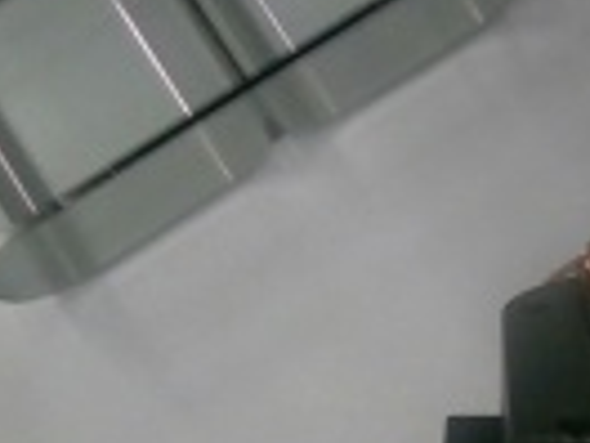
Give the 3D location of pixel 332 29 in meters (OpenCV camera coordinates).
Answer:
(0.007, -0.031, 0.166)

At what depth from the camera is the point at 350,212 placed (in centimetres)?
20.5

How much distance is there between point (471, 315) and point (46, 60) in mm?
102

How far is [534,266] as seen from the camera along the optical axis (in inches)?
7.81

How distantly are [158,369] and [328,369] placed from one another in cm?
3.4

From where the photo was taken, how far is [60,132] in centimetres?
21.5

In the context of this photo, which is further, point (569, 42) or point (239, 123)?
point (569, 42)

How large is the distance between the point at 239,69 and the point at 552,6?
67 millimetres

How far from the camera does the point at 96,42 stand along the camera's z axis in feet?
0.713

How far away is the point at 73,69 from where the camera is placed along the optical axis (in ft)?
0.712

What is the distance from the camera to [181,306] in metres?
0.207

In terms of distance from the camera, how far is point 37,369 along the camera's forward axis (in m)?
0.209

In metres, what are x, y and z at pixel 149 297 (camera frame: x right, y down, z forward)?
(-0.029, 0.016, 0.208)

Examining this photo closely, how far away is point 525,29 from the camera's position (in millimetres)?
207

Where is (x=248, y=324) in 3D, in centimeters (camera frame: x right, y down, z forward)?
(-0.9, 2.1, 20.4)

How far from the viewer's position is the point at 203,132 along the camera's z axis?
172 mm

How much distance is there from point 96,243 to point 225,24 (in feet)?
0.178

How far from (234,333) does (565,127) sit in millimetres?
81

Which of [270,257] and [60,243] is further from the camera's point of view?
[270,257]

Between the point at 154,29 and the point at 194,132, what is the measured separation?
5.4 centimetres
